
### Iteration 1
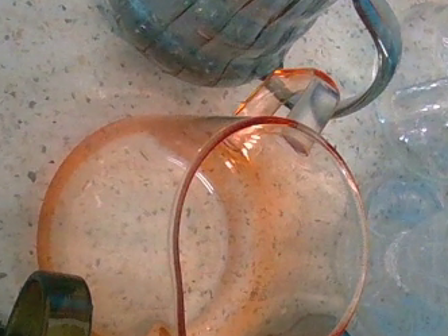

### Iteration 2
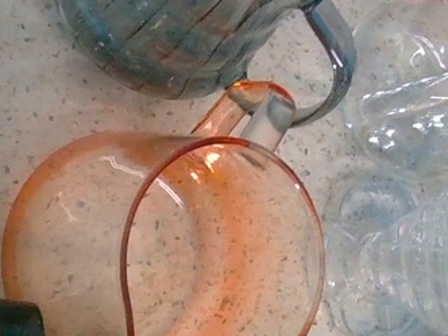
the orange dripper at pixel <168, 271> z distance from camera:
24.1 cm
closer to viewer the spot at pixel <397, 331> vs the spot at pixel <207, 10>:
the spot at pixel <207, 10>
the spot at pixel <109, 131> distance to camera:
22.2 cm
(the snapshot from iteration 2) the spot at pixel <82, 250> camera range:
21.7 cm
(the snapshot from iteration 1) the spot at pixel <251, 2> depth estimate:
19.3 cm
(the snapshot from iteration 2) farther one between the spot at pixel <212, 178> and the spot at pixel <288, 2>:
the spot at pixel <212, 178>
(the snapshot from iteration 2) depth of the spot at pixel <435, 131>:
29.5 cm
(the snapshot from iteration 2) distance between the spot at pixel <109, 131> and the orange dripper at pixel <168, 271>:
7.1 cm
